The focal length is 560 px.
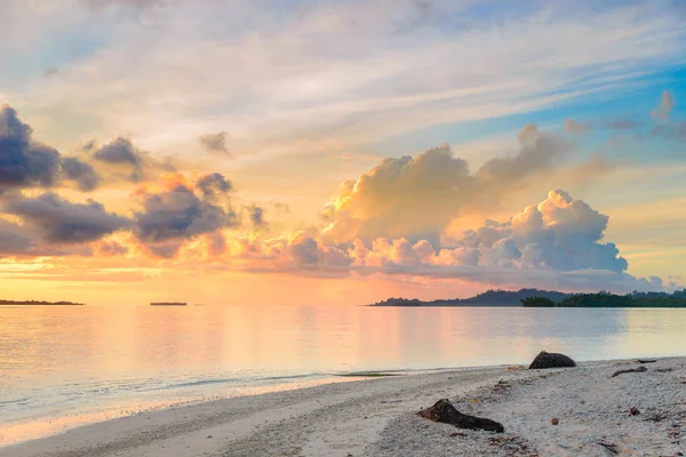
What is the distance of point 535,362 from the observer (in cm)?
3712

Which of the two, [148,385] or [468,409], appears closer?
[468,409]

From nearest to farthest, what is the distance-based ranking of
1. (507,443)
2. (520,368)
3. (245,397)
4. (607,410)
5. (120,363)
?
(507,443) → (607,410) → (245,397) → (520,368) → (120,363)

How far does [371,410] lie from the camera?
2267 centimetres

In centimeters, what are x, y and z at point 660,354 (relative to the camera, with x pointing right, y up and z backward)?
(3616, -1440, -6381)

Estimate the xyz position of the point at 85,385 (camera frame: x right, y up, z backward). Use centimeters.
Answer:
(-1898, -1157, -4122)

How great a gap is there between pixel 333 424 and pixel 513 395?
847cm

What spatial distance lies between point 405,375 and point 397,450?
26119 millimetres

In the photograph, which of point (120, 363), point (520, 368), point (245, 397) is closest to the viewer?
point (245, 397)

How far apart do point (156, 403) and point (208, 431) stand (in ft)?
39.4

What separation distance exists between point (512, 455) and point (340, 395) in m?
15.2

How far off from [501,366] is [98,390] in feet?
104

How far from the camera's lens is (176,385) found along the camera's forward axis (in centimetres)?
4078

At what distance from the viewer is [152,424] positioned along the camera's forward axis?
24125 millimetres

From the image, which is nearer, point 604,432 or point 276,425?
point 604,432

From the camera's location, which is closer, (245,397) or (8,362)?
(245,397)

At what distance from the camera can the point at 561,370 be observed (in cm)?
3341

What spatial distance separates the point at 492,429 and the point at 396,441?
309 centimetres

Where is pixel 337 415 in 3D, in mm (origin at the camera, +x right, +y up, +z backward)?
(-205, -7465, -22359)

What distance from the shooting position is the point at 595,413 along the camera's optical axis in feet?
62.2

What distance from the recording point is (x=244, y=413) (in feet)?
82.7

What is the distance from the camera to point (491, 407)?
850 inches

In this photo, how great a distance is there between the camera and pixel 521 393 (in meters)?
24.4
